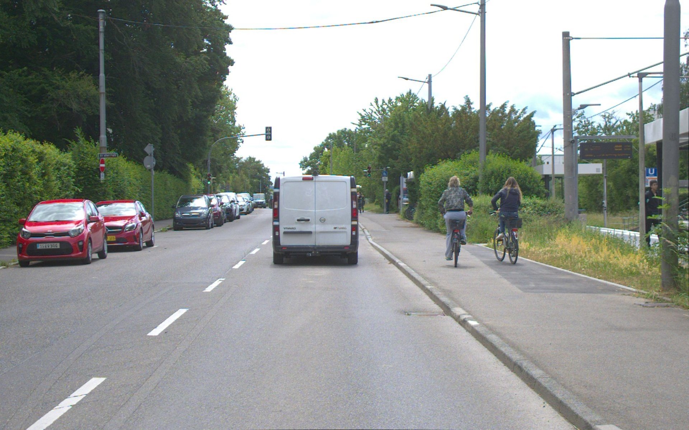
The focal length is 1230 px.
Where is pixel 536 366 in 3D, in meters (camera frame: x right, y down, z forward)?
(1.68, 1.35, 10.65)

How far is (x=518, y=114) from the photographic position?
58.4 meters

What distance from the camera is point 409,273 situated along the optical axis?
2446 cm

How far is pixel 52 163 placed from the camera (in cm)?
3971

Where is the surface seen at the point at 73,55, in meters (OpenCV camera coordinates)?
(-15.52, -8.92, 71.13)

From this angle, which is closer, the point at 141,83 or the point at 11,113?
the point at 11,113

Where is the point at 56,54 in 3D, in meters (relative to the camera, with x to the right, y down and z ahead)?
(-15.74, -8.56, 67.87)

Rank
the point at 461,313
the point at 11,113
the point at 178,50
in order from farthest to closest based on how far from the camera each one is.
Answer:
the point at 178,50 → the point at 11,113 → the point at 461,313

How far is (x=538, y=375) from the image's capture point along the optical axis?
10111 millimetres

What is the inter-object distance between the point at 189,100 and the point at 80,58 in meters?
8.88

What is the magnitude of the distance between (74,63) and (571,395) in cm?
6539

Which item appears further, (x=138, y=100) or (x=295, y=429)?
(x=138, y=100)

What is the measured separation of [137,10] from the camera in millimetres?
69084

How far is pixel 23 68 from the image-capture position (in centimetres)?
6370

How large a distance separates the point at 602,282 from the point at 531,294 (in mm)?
2886

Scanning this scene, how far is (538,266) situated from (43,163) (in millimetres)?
18233

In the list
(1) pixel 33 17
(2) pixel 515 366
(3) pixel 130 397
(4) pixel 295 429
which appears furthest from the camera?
(1) pixel 33 17

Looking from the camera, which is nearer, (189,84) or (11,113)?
(11,113)

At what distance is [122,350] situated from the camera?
1225 cm

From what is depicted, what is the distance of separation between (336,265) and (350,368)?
1585cm

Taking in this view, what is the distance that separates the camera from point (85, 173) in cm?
5005

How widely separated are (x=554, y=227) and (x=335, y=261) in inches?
433

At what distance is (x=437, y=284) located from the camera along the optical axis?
20.2m
